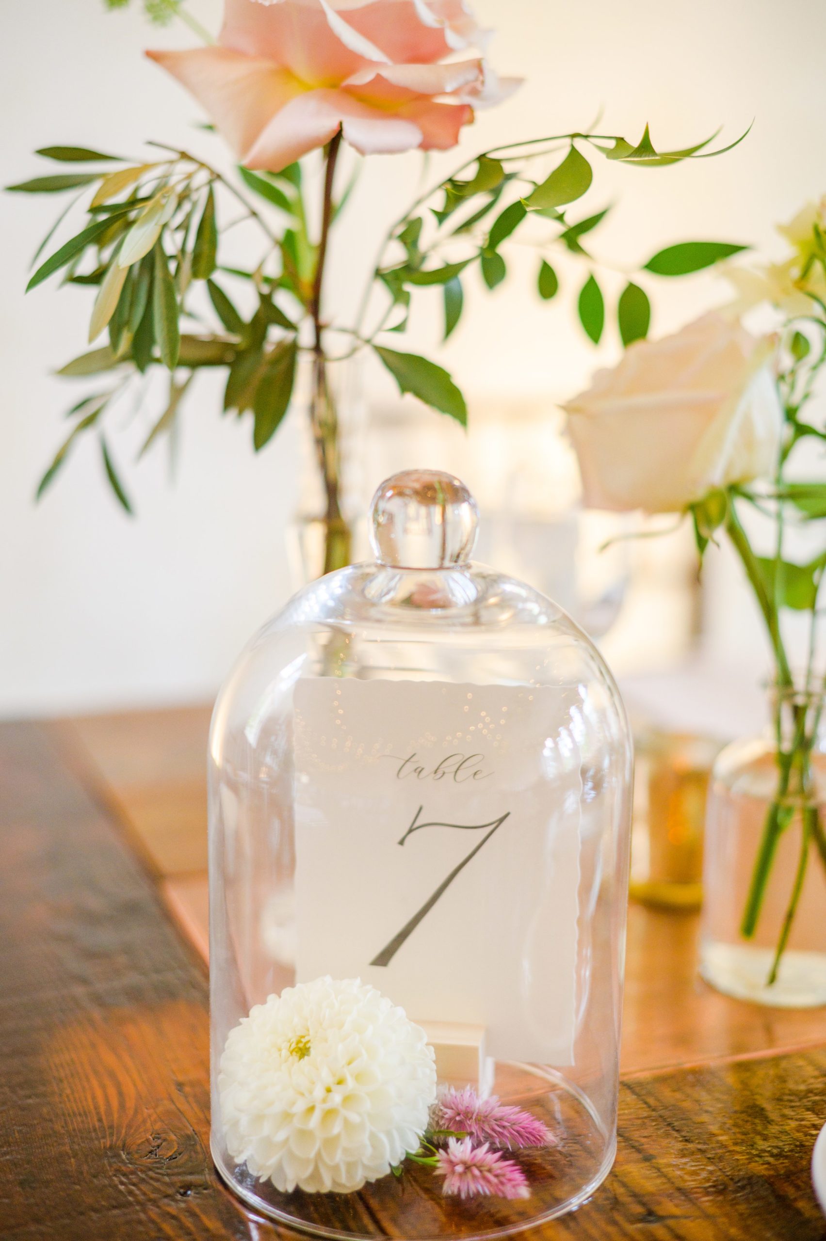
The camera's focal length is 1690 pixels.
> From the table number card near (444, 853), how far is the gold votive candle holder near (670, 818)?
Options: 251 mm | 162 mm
251 mm
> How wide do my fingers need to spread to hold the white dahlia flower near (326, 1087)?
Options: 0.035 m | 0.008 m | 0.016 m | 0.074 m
0.074 m
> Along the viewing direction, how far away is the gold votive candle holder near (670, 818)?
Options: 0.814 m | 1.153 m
0.814 m
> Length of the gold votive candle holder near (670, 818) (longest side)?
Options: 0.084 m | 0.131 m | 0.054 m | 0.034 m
0.084 m
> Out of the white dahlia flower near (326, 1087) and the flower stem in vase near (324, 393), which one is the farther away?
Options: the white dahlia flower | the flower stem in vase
the flower stem in vase
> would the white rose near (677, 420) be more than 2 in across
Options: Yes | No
Yes
